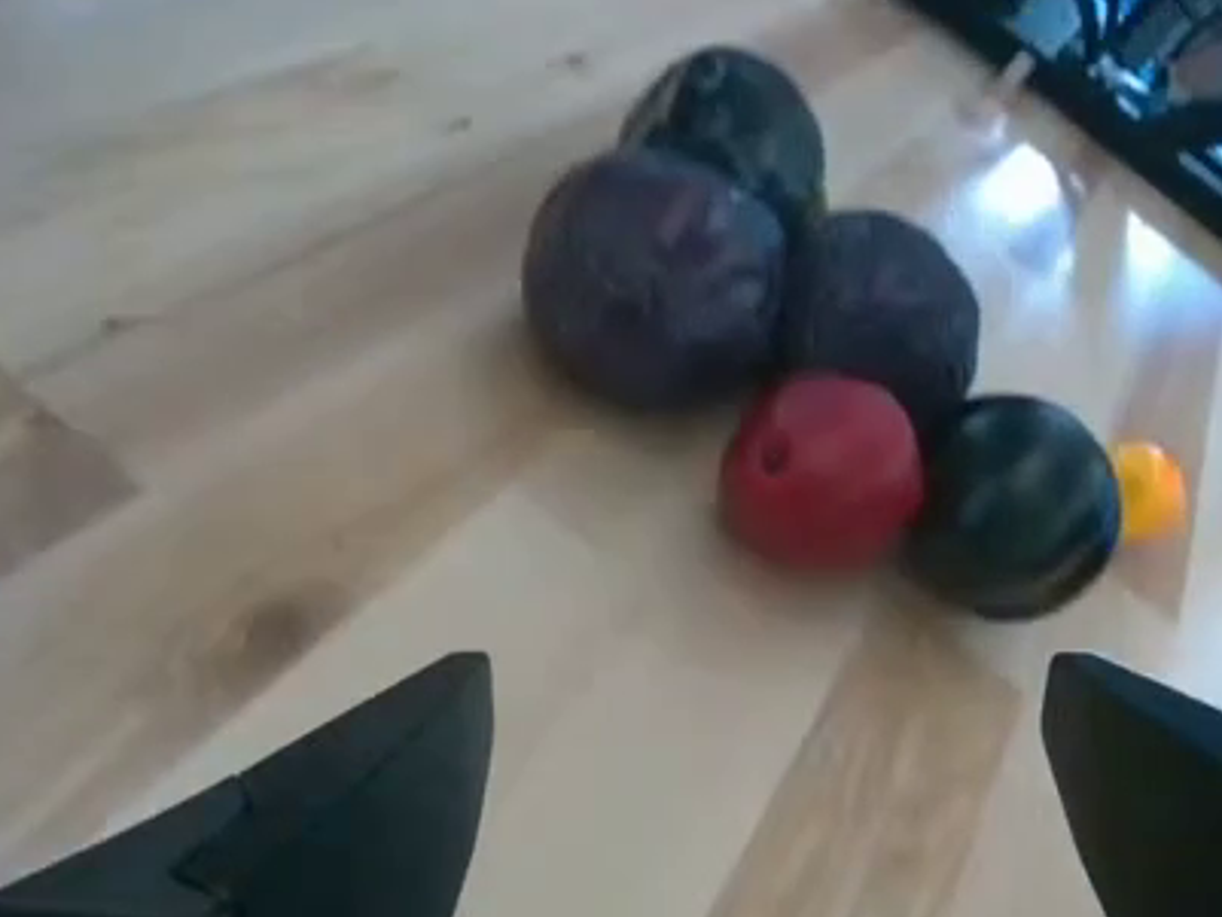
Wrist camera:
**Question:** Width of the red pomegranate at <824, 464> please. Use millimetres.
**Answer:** 46 millimeters.

